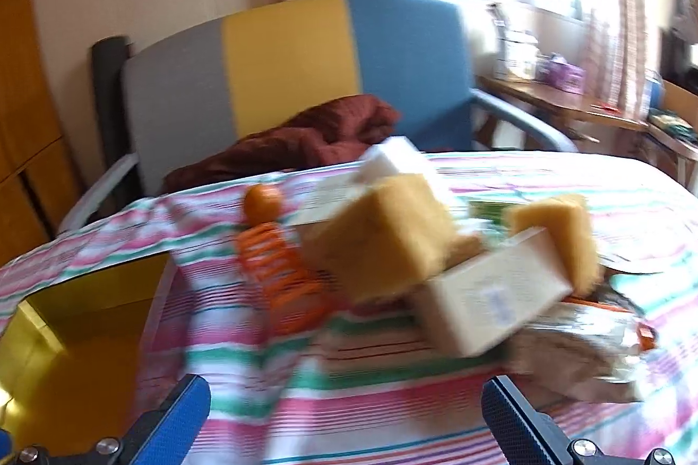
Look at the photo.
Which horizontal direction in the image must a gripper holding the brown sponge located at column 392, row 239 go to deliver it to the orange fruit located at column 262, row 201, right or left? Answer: left
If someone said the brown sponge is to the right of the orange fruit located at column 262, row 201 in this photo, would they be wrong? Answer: no
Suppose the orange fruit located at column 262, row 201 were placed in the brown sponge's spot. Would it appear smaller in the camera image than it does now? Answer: no
